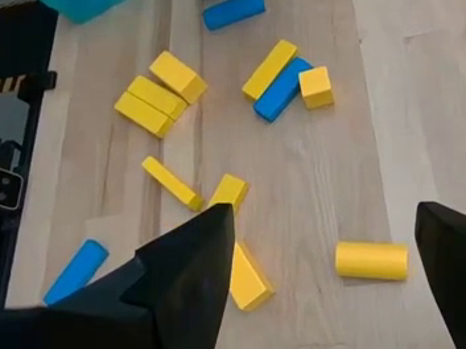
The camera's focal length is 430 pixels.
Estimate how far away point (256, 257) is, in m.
0.41
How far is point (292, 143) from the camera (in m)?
0.45
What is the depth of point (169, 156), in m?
0.48
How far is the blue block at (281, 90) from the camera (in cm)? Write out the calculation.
Real size ≈ 7.6 cm
Edges: (261, 115), (305, 63)
Size in pixels = √((305 − 261)² + (115 − 63)²) = 68 px
Depth = focal length × real size ÷ size in pixels = 430 × 7.6 ÷ 68 = 48.1 cm
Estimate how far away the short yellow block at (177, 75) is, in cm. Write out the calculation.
Real size ≈ 6.8 cm
Edges: (156, 58), (200, 94)
Size in pixels = √((200 − 156)² + (94 − 58)²) = 57 px
Depth = focal length × real size ÷ size in pixels = 430 × 6.8 ÷ 57 = 51.3 cm
